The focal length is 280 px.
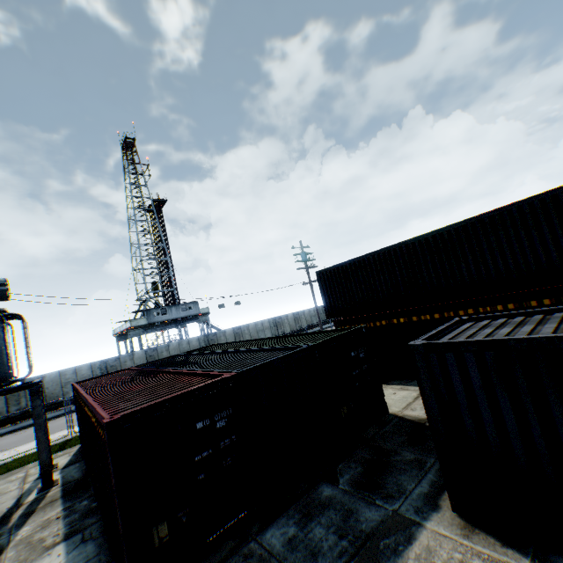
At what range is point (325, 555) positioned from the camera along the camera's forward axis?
15.6ft

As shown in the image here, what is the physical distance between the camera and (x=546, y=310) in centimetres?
562

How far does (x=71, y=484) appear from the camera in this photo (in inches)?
382

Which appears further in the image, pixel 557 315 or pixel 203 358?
pixel 203 358

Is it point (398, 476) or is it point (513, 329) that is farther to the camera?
point (398, 476)

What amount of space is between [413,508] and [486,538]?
119cm

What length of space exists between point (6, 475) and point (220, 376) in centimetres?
1294

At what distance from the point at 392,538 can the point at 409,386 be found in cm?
743

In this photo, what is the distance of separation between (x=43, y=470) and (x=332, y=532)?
10.6m

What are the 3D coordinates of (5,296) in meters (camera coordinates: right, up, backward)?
(-9.38, -0.49, -9.57)

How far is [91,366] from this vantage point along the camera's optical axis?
27.5 meters

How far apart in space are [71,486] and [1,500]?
2649 millimetres

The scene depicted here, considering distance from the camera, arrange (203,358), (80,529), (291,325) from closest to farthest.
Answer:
(80,529) → (203,358) → (291,325)

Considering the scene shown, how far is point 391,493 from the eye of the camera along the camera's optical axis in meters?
5.82

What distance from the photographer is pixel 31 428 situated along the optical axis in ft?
69.3

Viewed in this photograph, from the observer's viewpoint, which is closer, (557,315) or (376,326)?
(557,315)

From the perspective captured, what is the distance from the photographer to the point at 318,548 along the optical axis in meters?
4.91

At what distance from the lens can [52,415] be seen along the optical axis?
76.7ft

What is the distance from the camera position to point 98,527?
696 cm

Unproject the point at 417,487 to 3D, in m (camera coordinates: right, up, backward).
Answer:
(2.80, -4.25, -5.80)

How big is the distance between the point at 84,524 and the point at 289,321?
3747 cm

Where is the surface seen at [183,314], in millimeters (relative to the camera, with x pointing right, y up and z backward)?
(-13154, -4424, -37750)

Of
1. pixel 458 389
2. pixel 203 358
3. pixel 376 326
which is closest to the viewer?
pixel 458 389
